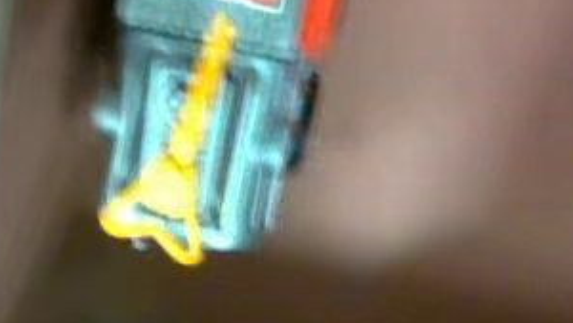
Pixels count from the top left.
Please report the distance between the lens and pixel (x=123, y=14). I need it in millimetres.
About 138 millimetres.
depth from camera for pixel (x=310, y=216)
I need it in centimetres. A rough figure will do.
It's about 22 centimetres away.
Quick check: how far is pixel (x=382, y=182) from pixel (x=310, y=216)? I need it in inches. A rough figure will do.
It's about 1 inch.
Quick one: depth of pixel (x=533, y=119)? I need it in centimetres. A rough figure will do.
Its depth is about 21 centimetres.
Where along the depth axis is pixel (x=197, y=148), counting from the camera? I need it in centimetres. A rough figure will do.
14 centimetres from the camera.
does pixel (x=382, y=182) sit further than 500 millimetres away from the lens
No
